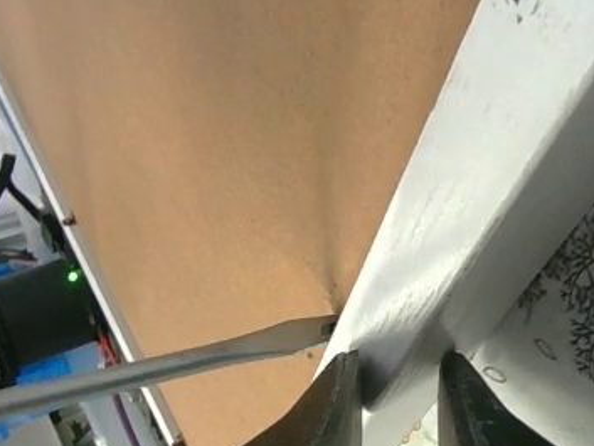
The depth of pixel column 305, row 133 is 6 in.
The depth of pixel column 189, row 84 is 8 in.
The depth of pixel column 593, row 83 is 3 in.
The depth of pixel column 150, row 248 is 11 in.
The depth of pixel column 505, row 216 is 4 in.
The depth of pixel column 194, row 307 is 10 in.
